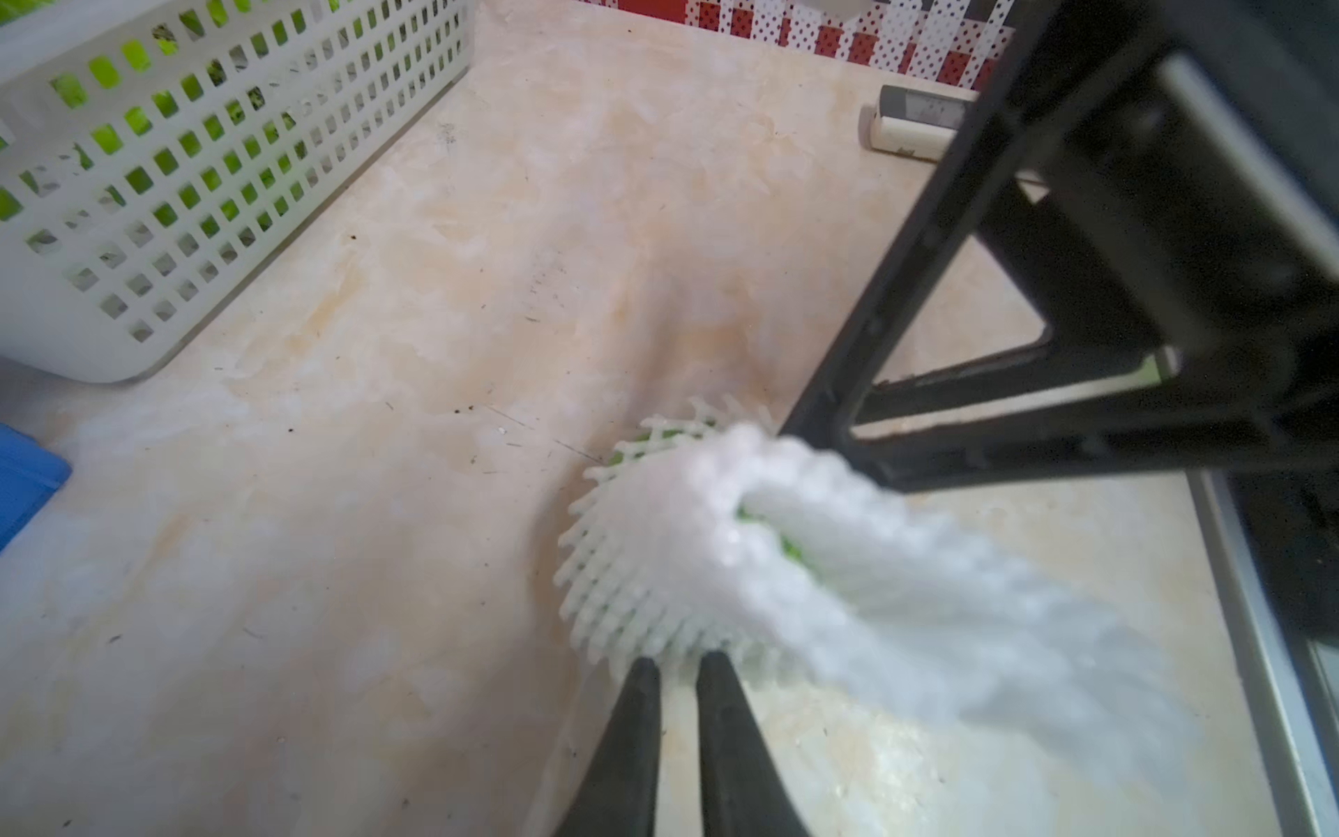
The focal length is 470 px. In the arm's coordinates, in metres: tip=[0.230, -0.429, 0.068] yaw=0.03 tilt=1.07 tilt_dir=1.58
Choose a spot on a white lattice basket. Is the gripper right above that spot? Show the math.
White lattice basket: at (192, 117)
Spot straight below the gripper: (671, 706)
Error right in the image ≈ -0.168 m
Error up in the image ≈ 0.160 m
Image right, in the arm's axes = (cos(yaw), sin(yaw)) = (cos(0.03), sin(0.03)) = (1.000, 0.030)
Image up, in the arm's axes = (-sin(yaw), cos(yaw)) = (-0.030, 1.000)
Move = error right × image right + error up × image up = -0.168 × (1.000, 0.030) + 0.160 × (-0.030, 1.000) = (-0.173, 0.155) m
Goal = tip + move = (0.230, -0.429) + (-0.173, 0.155) = (0.057, -0.274) m
Length of the move = √((-0.173)² + 0.155²) = 0.232 m
Lined up (within 0.02 m)? 0.232 ≥ 0.02, so no
